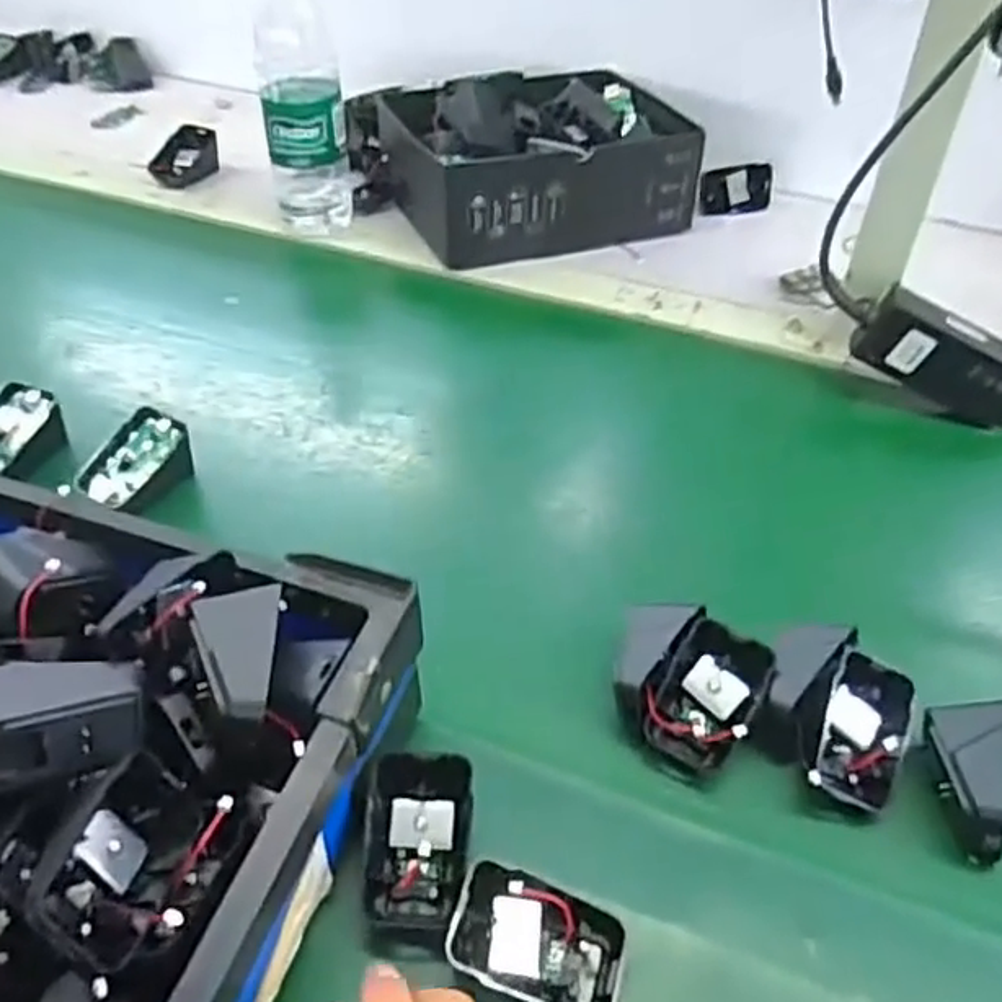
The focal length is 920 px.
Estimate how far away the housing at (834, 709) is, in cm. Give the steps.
Opposite edges: (853, 628), (853, 808)
True span ≈ 8.9 cm
Span in pixels = 808 - 628 = 180 px
Distance from the camera = focal length * true span / span in pixels = 920 * 8.9 / 180 = 45.5 cm
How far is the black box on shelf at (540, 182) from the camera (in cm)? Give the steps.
Opposite edges: (389, 184), (706, 135)
True span ≈ 28.8 cm
Span in pixels = sqrt((706 - 389)^2 + (184 - 135)^2) = 321 px
Distance from the camera = focal length * true span / span in pixels = 920 * 28.8 / 321 = 82.5 cm
